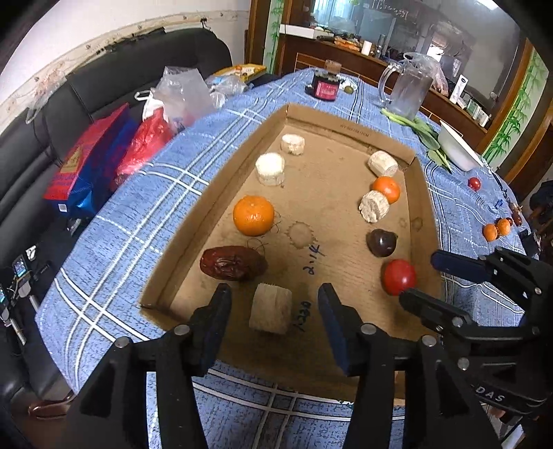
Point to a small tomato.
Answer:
[474, 183]

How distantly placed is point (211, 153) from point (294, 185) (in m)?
0.105

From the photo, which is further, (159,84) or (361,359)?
(159,84)

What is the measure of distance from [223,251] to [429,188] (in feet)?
1.043

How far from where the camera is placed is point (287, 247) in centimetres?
17.7

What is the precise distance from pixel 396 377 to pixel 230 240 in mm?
187

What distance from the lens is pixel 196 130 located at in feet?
0.818

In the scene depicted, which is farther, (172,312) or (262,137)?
(262,137)

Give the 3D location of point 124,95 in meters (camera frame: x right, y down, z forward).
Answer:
(-0.640, -0.583, 0.587)

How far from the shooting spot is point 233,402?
0.349 ft

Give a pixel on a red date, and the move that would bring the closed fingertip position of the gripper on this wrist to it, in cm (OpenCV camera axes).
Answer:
[230,263], offset (-3.0, -1.4, 0.9)

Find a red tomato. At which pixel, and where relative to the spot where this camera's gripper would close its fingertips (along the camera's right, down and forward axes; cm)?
(399, 276), offset (10.1, 0.1, 2.0)

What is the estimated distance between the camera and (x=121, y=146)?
0.463 m

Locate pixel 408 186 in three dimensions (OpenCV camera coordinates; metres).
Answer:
(0.183, -0.063, 0.247)

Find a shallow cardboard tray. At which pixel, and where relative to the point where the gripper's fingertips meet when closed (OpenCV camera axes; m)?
(345,127), offset (0.098, -0.181, 0.130)

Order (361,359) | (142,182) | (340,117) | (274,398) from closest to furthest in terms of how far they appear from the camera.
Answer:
(361,359)
(274,398)
(142,182)
(340,117)

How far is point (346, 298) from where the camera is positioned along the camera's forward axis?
6.24 inches

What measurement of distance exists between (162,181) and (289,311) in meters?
0.172

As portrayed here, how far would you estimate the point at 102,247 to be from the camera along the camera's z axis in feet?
0.457

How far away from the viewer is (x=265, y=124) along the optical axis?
0.223 m

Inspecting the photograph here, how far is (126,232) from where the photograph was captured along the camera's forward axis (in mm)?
154

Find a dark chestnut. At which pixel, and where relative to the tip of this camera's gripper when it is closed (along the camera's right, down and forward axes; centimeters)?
(381, 242), offset (9.4, -2.6, 4.1)
